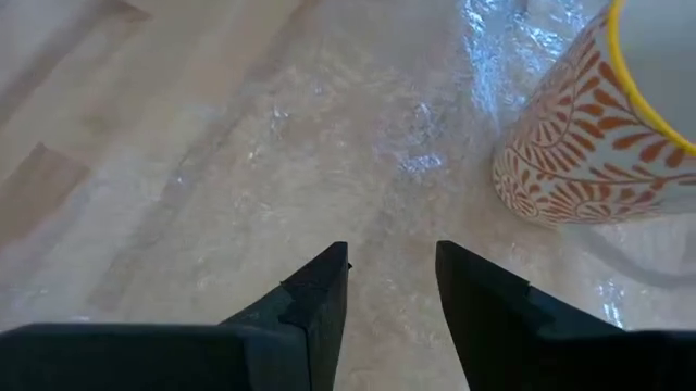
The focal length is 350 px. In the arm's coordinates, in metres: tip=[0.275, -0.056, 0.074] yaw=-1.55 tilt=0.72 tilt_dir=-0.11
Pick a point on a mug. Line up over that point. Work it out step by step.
Mug: at (595, 162)
Where the gripper would land: (354, 289)
Offset right in the picture ≈ 0.081 m
Offset up in the picture ≈ 0.037 m
Picture right, in the arm's axes = (cos(yaw), sin(yaw)) = (cos(-1.55), sin(-1.55)) = (0.021, -1.000)
Picture up, in the arm's axes = (-sin(yaw), cos(yaw)) = (1.000, 0.021)
Move = offset right * picture right + offset up * picture up = 0.081 * (0.021, -1.000) + 0.037 * (1.000, 0.021) = (0.039, -0.080) m
Target = tip + move = (0.275, -0.056) + (0.039, -0.080) = (0.314, -0.136) m
Length of the move = sqrt(0.039^2 + (-0.080)^2) = 0.089 m
Lined up before moving (within 0.02 m)? 0.089 >= 0.02, so no
